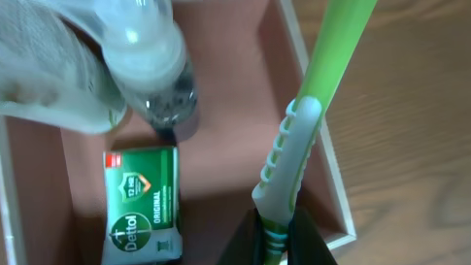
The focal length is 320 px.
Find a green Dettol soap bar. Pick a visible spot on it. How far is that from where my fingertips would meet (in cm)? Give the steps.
Where the fingertips would meet: at (264, 224), depth ≈ 9.5 cm
Green Dettol soap bar: at (143, 237), depth ≈ 22.9 cm
Ahead = object depth - fingertip depth = 22.9 - 9.5 = 13.4 cm
Right of the fingertips ≈ -9.0 cm
Down from the fingertips ≈ 5.7 cm
Straight-line distance = sqrt(ahead^2 + right^2 + down^2) = sqrt(13.4^2 + (-9.0)^2 + 5.7^2) = 17.1 cm
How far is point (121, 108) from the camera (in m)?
0.23
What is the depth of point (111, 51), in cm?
14.5
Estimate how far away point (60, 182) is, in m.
0.24
